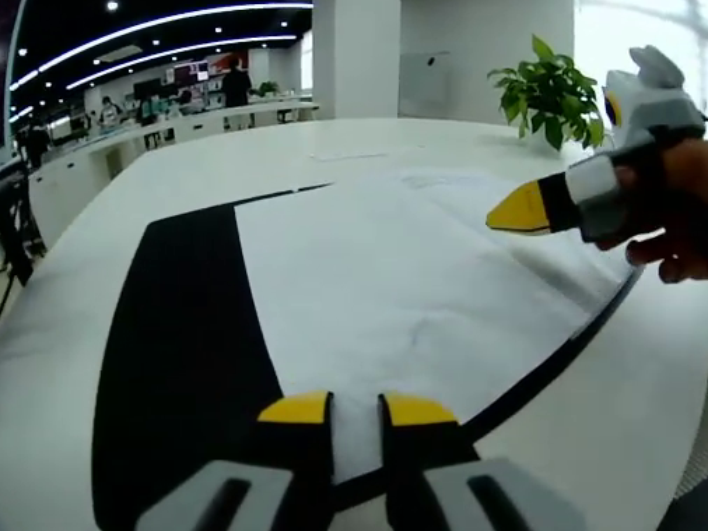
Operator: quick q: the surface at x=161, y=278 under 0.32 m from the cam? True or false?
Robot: true
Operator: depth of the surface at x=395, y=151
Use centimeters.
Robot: approximately 53 cm
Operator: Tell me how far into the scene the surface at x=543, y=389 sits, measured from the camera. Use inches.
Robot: approximately 5 in
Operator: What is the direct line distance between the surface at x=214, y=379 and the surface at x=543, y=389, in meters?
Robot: approximately 0.17 m
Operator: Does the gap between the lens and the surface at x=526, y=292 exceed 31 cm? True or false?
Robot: false
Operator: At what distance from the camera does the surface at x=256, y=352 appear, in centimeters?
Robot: approximately 15 cm
